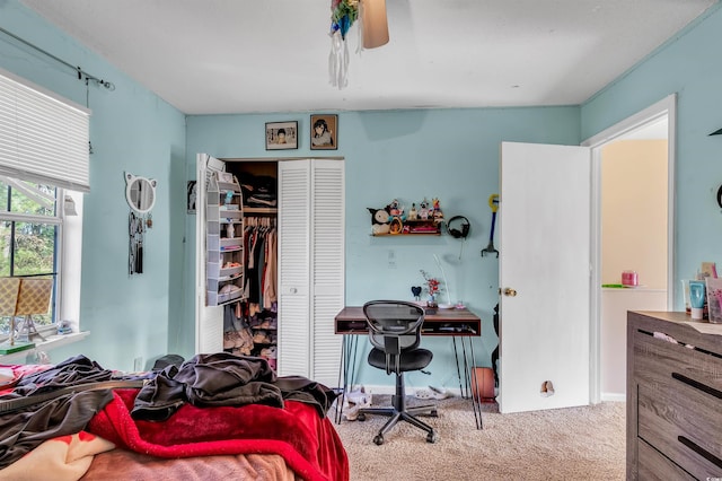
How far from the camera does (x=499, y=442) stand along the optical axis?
2320 mm

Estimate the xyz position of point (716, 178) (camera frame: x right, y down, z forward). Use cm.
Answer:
(178, -31, 177)

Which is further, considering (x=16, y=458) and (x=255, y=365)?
(x=255, y=365)

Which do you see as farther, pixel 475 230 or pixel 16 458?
pixel 475 230

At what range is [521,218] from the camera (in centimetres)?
276

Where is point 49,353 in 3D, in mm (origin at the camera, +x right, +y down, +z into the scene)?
(-1727, 628, 1960)

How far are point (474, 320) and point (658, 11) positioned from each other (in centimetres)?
207

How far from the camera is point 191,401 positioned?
1.17m

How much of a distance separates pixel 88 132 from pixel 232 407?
2.01 meters

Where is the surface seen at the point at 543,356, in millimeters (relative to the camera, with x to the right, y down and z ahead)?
(1420, 901, 2760)

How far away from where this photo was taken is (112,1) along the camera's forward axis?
1772 mm

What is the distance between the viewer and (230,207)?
318 centimetres

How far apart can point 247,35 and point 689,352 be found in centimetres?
263

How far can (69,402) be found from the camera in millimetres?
1082

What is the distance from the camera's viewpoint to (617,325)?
117 inches

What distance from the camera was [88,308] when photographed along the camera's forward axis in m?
2.21

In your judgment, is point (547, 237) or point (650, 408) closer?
point (650, 408)

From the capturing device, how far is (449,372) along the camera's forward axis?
3123 mm

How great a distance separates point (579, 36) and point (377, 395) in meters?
2.97

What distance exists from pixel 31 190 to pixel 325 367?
7.92 feet

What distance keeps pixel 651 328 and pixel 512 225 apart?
1.25m

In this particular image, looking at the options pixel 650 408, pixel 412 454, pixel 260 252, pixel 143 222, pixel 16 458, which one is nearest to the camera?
pixel 16 458

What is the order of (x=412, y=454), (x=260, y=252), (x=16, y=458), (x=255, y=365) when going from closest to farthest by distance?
(x=16, y=458) < (x=255, y=365) < (x=412, y=454) < (x=260, y=252)
